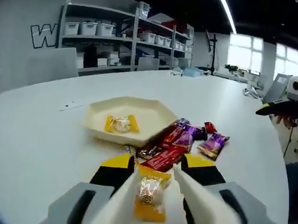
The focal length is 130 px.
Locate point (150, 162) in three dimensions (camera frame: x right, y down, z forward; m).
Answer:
(0.001, 0.073, 0.175)

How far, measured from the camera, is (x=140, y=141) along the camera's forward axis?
19.6 cm

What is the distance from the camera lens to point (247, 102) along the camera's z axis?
53.5 centimetres

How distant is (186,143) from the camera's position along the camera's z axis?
222mm

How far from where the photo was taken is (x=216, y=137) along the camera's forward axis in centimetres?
22.6

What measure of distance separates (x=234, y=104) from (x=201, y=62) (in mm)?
4826

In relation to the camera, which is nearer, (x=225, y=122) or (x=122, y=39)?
(x=225, y=122)

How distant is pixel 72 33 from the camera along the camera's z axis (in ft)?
4.617

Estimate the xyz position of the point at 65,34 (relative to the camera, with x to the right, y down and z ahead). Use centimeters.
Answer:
(-129.2, -111.4, 133.4)

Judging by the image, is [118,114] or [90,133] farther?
[118,114]

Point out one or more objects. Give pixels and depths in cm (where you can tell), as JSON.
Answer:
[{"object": "table", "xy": [27, 141]}, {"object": "tray", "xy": [97, 117], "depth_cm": 30.0}, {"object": "yellow candy", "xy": [149, 197], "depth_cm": 11.6}]

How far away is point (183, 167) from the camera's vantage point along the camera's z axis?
0.288 ft

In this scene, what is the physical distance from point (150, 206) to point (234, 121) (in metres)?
0.355

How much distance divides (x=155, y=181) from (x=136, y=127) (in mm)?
139

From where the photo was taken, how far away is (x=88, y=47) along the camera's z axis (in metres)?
2.036

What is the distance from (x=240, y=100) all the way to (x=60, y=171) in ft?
2.527

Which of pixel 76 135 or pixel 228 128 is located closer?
pixel 76 135

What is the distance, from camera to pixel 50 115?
288 mm
